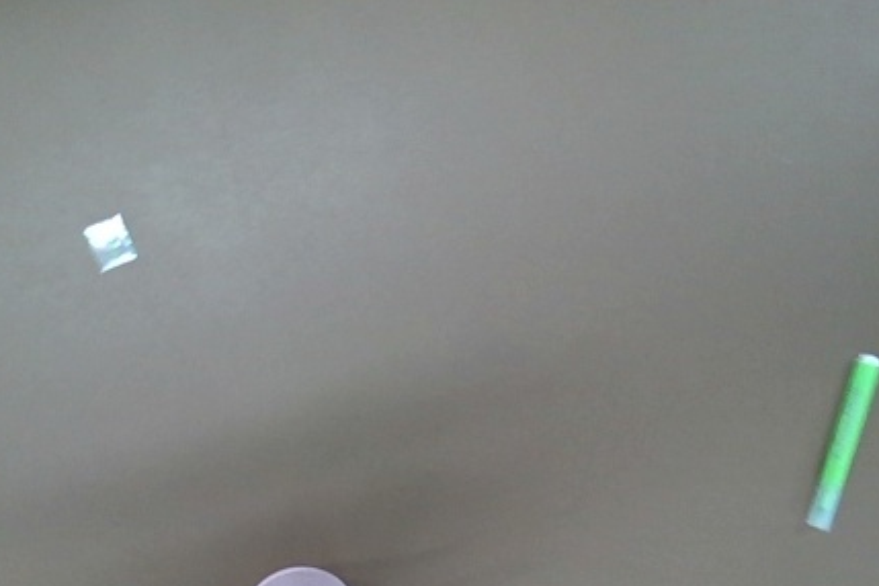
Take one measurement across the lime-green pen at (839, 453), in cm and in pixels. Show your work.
Real span ≈ 13.2 cm
Edges: (816, 528), (872, 354)
Apparent span = √((872 − 816)² + (528 − 354)²) = 183 px
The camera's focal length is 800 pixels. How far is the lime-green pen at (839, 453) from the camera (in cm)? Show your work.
Depth = focal length × real span ÷ apparent span = 800 × 13.2 ÷ 183 = 57.7 cm
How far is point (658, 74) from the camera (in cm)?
53.0
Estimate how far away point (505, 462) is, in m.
0.557
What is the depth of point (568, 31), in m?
0.520
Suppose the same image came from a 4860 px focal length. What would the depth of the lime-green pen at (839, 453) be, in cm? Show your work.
Depth = focal length × real span ÷ apparent span = 4860 × 13.2 ÷ 183 = 350.6 cm
